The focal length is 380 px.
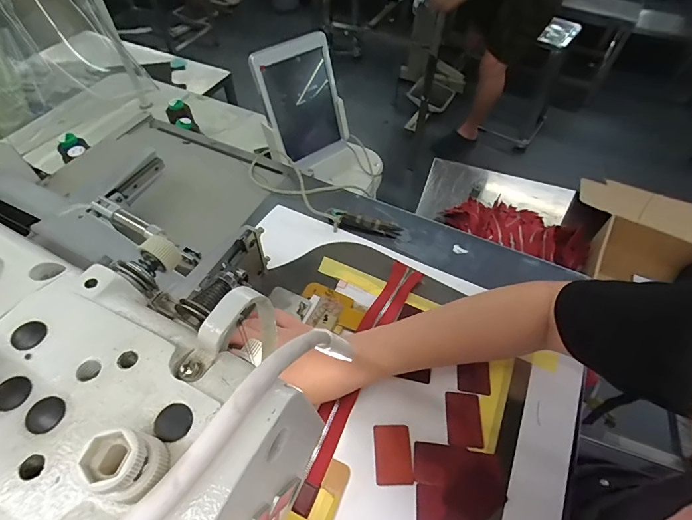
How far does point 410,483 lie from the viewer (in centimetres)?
34.9

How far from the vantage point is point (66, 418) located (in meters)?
0.133

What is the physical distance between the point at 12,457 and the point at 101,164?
0.613 metres

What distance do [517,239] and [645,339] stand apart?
0.490 meters

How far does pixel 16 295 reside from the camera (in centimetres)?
16.2

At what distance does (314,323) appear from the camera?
437mm

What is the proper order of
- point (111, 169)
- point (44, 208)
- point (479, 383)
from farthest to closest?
point (111, 169) → point (44, 208) → point (479, 383)

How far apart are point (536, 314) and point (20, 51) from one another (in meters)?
0.925

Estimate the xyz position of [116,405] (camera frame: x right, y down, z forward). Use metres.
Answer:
(-0.082, 0.052, 0.136)

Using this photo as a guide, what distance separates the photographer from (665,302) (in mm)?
308

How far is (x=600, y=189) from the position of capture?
101.8 cm

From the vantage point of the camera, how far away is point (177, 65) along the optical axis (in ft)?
5.291

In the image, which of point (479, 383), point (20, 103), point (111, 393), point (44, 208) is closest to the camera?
point (111, 393)

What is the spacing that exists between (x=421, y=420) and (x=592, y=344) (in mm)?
174

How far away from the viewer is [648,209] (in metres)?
1.015

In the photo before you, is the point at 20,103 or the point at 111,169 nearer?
the point at 111,169

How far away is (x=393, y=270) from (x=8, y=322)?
15.17 inches

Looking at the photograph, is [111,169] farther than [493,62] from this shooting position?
No

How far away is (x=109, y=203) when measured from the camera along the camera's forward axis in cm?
40.5

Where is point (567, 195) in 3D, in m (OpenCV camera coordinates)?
(0.587, -0.172, 1.004)

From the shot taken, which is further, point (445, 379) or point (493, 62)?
point (493, 62)

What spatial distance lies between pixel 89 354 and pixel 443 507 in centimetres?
32.6

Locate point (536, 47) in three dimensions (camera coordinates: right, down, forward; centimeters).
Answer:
(84.5, -94.2, 168.2)
